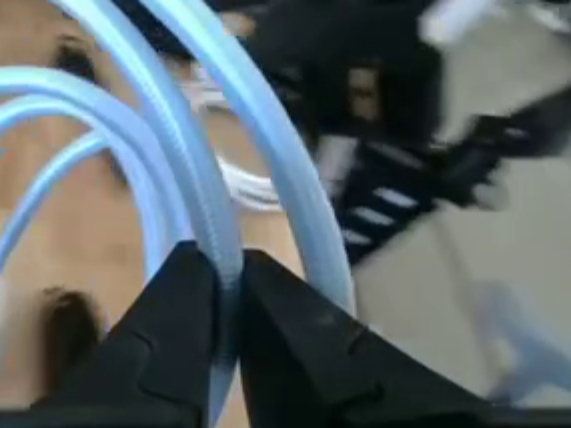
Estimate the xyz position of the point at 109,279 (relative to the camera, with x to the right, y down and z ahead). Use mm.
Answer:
(-118, 44, 423)

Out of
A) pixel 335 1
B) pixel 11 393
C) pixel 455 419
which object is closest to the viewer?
pixel 455 419

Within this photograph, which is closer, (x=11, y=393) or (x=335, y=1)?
(x=335, y=1)

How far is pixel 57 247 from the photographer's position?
409 millimetres

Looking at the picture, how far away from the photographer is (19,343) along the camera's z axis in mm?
350

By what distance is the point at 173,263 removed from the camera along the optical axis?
0.097m

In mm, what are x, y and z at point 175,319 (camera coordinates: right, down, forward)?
(-13, 13, 78)

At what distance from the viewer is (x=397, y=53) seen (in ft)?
0.829

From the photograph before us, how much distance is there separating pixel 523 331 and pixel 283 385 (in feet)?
3.101

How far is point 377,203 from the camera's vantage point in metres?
0.881

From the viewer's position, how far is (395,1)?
243 millimetres

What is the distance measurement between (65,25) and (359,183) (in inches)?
17.02

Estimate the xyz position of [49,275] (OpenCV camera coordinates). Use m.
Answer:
(-0.148, 0.039, 0.391)

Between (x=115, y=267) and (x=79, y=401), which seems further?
(x=115, y=267)

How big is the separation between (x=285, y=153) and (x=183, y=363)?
41 mm

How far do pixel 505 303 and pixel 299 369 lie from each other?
95.7cm

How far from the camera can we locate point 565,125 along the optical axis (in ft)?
2.549

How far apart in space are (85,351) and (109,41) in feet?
0.983

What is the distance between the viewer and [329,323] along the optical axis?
8.0cm

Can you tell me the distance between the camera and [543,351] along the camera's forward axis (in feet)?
3.146

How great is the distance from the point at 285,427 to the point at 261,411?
10 mm

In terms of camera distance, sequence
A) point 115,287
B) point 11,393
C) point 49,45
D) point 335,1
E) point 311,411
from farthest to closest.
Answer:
point 49,45 > point 115,287 > point 11,393 > point 335,1 > point 311,411

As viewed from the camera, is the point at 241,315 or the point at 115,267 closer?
the point at 241,315
